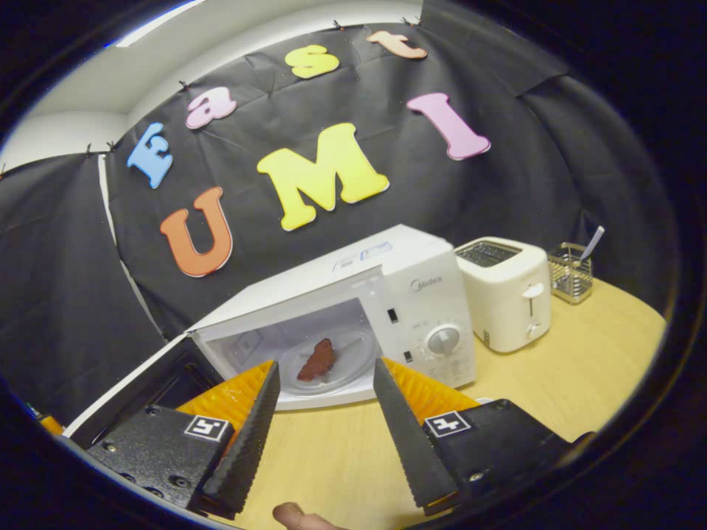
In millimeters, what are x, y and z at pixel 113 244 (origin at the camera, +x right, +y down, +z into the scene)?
(-943, -108, 566)

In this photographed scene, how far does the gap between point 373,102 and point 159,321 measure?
1.21 meters

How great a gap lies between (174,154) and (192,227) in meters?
0.38

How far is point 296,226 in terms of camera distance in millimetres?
722

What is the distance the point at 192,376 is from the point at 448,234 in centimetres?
75.7

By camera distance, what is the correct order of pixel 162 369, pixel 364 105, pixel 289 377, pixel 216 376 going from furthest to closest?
pixel 364 105, pixel 289 377, pixel 216 376, pixel 162 369

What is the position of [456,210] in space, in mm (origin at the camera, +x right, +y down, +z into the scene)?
(328, -192, 676)

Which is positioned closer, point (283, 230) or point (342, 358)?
point (342, 358)

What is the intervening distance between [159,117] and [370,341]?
51.43 inches

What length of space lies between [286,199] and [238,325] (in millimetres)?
523

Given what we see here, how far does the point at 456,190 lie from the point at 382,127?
0.32 m

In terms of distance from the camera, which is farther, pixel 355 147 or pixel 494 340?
pixel 355 147

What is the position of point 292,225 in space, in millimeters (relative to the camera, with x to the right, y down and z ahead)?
(-192, -143, 722)

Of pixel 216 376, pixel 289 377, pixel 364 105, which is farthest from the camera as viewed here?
pixel 364 105

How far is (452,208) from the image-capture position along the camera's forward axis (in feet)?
2.22

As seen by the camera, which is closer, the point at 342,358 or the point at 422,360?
the point at 422,360

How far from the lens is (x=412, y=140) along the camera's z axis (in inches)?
25.31

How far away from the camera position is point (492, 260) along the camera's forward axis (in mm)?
406

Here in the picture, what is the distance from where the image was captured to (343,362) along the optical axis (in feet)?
1.43

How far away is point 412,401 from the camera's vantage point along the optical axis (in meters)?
0.10

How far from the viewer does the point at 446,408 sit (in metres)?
0.09

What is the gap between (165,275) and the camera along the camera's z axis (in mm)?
664

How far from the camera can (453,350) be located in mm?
273
